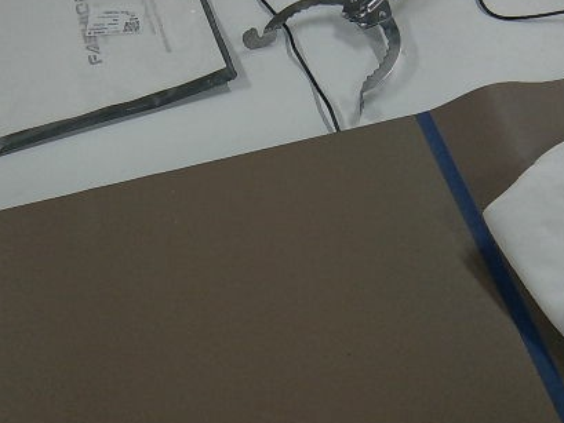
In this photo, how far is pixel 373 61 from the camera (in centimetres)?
63.0

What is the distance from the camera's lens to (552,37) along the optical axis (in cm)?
63.2

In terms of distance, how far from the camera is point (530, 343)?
353mm

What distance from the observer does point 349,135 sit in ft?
1.454

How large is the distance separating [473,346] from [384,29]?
1.220 feet

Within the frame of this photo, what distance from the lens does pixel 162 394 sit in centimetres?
34.9

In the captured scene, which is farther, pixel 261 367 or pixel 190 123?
pixel 190 123

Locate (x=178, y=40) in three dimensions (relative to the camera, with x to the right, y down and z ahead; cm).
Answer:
(-10.5, -17.4, 66.4)

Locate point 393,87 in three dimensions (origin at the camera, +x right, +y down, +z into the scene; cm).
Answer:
(10.5, -11.6, 61.0)

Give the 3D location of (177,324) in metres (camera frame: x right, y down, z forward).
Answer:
(-0.061, 0.066, 0.372)

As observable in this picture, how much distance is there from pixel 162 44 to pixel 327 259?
0.370m

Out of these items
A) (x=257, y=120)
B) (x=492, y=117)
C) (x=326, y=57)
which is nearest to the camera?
(x=492, y=117)

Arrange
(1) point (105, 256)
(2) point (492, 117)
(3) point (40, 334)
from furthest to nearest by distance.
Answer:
1. (2) point (492, 117)
2. (1) point (105, 256)
3. (3) point (40, 334)

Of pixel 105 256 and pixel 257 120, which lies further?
pixel 257 120

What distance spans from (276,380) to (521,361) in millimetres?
135

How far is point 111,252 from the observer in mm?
404

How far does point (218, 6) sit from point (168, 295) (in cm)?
41.2

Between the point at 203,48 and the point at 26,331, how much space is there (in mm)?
370

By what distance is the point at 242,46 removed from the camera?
657 millimetres

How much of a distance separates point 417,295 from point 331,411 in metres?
0.086

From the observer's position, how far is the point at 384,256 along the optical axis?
1.273ft

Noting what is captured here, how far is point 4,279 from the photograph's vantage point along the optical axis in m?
0.398
